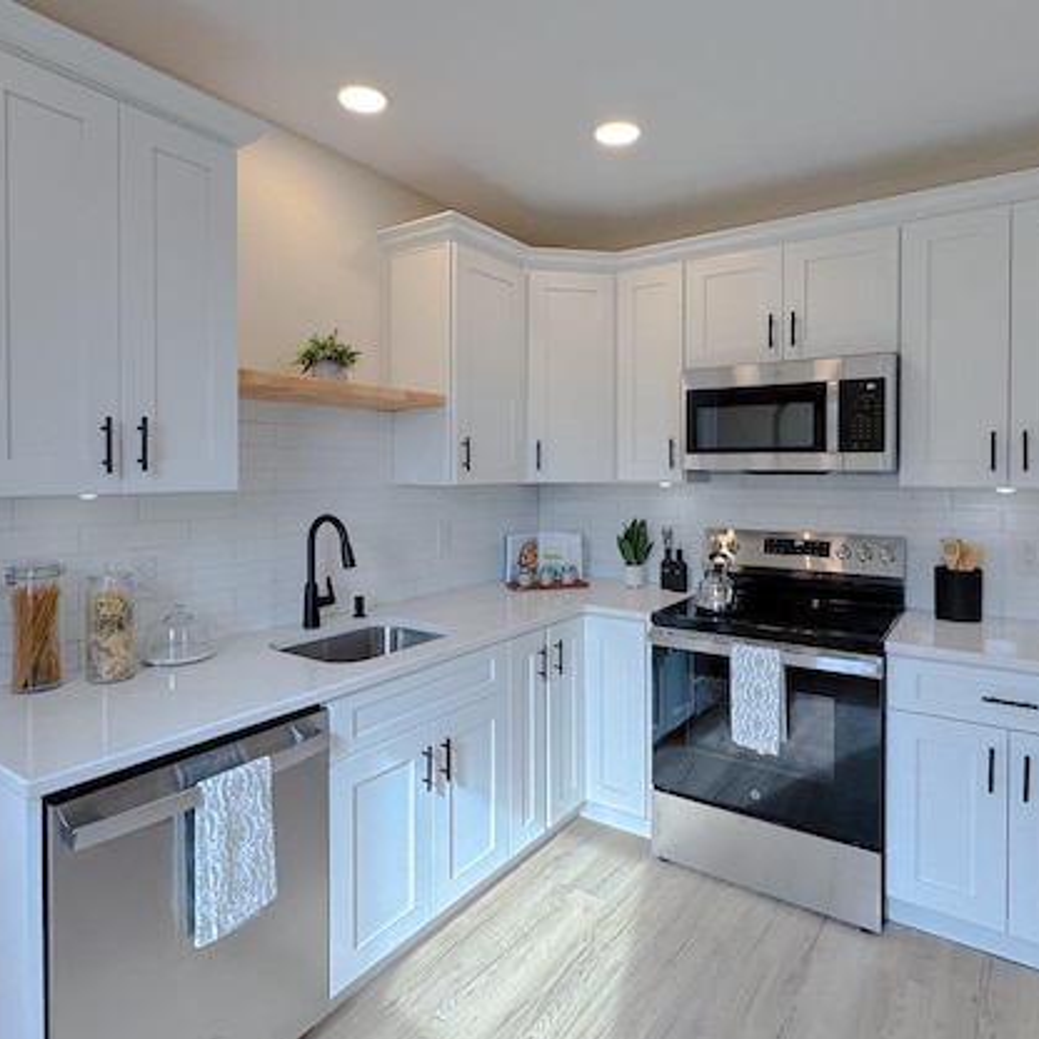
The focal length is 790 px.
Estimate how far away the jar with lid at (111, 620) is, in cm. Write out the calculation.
Edge pixels: (110, 571), (110, 683)
Real size ≈ 29.3 cm
Apparent size = 683 − 571 = 112 px
Depth = focal length × real size / apparent size = 790 × 29.3 / 112 = 206.7 cm
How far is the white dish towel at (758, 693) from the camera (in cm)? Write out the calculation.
Edge pixels: (758, 644), (758, 755)
Real size ≈ 37.4 cm
Apparent size = 755 − 644 = 111 px
Depth = focal length × real size / apparent size = 790 × 37.4 / 111 = 266.2 cm
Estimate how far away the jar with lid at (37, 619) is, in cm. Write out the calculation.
Edge pixels: (34, 563), (34, 691)
Real size ≈ 31.3 cm
Apparent size = 691 − 563 = 128 px
Depth = focal length × real size / apparent size = 790 × 31.3 / 128 = 193.2 cm
